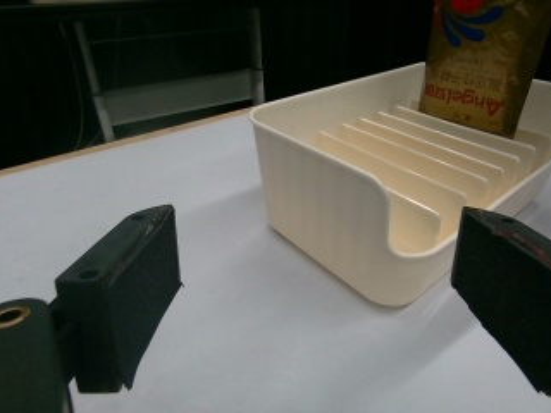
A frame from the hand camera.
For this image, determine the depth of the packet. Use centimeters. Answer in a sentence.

It's 28.7 cm away.

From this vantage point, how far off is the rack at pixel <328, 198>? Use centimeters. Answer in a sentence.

I'd say 21.7 cm.

